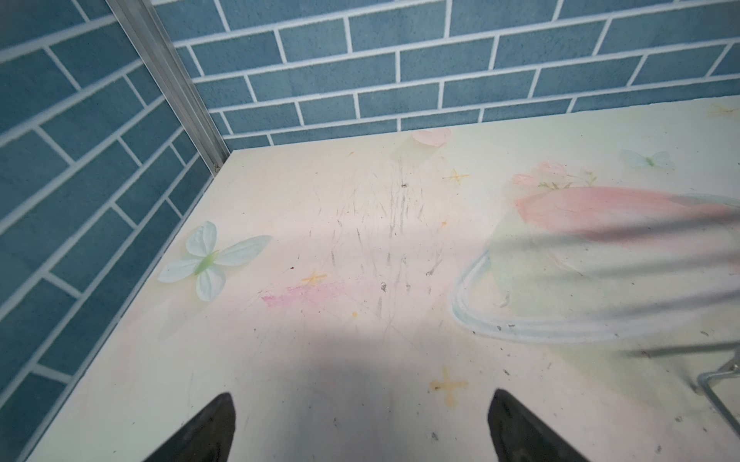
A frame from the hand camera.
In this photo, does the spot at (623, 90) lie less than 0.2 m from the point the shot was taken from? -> no
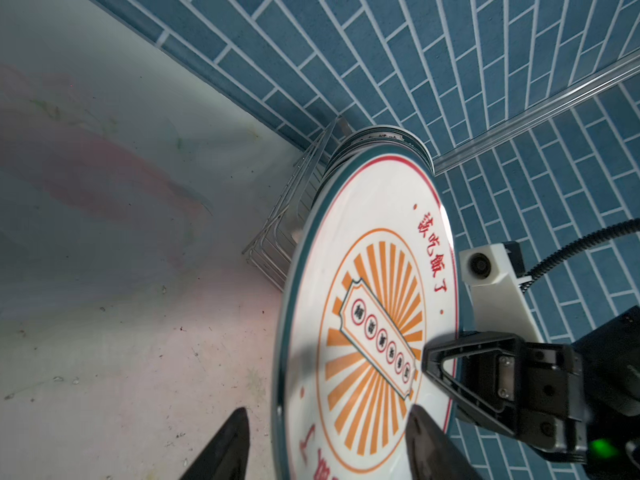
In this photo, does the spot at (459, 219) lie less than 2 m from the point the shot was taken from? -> yes
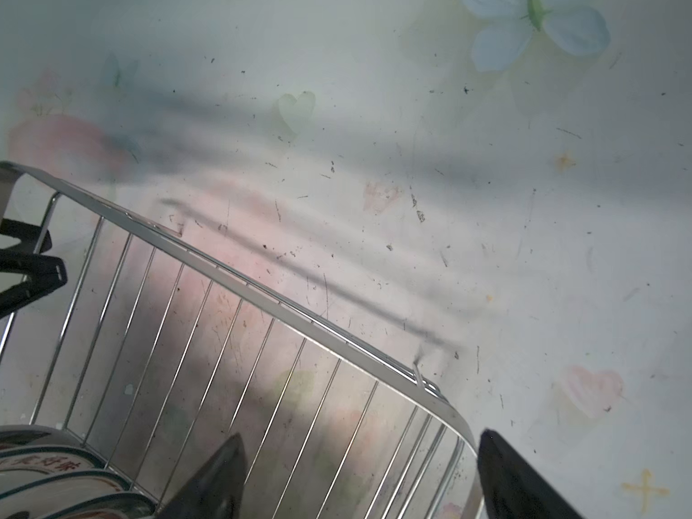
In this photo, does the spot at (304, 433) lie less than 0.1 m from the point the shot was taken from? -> no
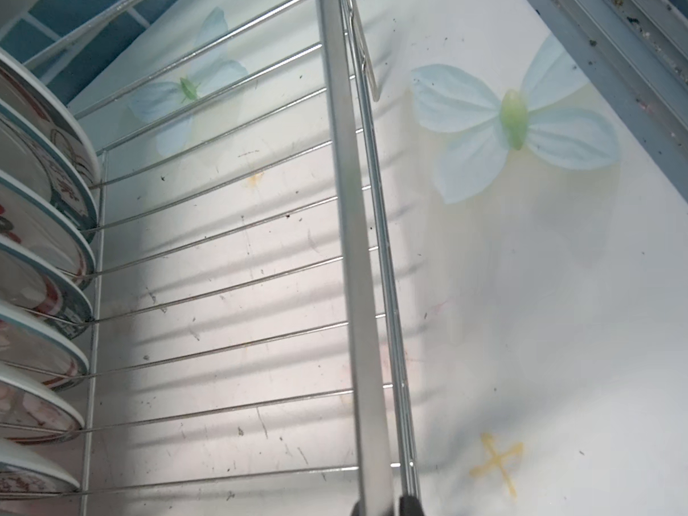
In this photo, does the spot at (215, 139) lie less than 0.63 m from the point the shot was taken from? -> yes
